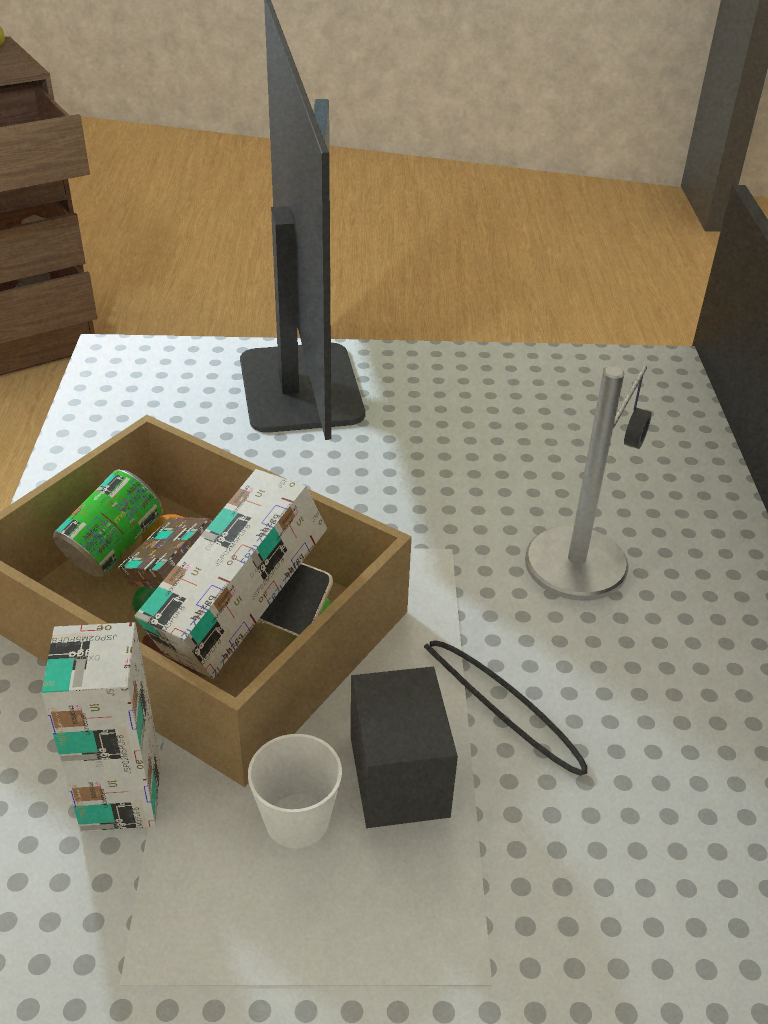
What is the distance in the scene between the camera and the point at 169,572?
1115 mm

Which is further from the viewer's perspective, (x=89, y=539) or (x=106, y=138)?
(x=106, y=138)

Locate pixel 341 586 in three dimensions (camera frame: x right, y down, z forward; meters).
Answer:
(-0.051, 0.090, 1.276)

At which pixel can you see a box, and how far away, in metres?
[232,572], 1.054 metres

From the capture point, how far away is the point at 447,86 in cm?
387.7

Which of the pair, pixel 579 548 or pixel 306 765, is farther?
pixel 579 548

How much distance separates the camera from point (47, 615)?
1106 mm

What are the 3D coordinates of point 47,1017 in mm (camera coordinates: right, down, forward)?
(-281, 422, 881)

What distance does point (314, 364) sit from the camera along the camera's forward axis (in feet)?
4.423

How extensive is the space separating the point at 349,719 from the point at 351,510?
23.7cm

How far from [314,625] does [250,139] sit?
349.8 centimetres

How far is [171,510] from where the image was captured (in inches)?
54.17

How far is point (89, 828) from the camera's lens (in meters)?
1.011

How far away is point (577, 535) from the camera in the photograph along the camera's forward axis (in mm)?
1276

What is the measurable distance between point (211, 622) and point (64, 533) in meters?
0.249

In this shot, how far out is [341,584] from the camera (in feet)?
4.189

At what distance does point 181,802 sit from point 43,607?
25.0 centimetres

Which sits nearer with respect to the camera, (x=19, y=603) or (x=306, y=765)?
(x=306, y=765)
